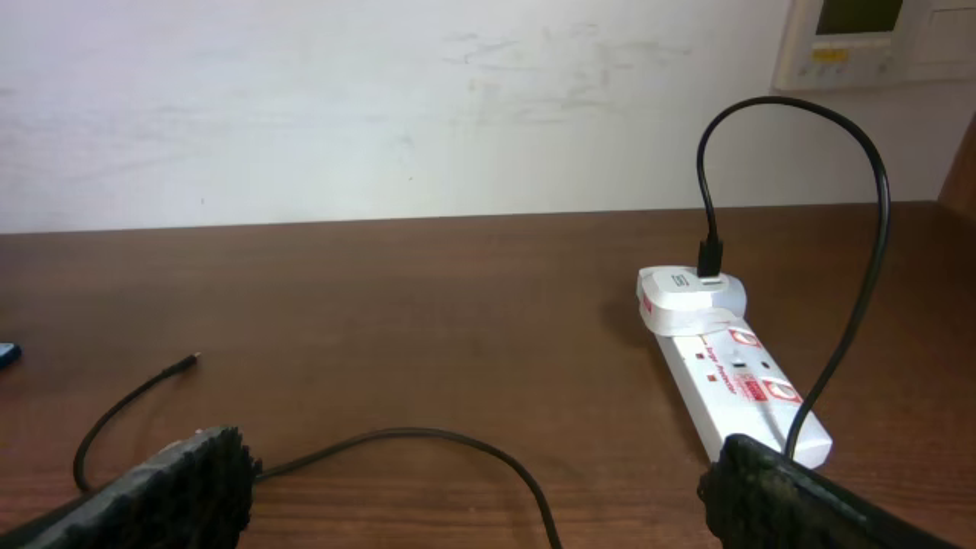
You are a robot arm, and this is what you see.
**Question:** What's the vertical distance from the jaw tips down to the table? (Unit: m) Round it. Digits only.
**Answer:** 0.17

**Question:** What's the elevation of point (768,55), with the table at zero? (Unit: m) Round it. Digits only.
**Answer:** 0.18

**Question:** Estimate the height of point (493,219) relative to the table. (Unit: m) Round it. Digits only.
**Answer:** 0.00

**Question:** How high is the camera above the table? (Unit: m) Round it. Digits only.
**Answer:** 0.25

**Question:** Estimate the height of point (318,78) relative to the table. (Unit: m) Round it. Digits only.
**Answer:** 0.17

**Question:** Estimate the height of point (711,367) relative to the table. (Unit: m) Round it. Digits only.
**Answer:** 0.03

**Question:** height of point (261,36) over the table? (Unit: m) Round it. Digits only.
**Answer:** 0.22

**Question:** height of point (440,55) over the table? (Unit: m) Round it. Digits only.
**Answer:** 0.19

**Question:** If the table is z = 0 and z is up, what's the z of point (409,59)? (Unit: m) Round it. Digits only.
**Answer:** 0.19

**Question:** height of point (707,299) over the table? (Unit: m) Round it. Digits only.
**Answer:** 0.05

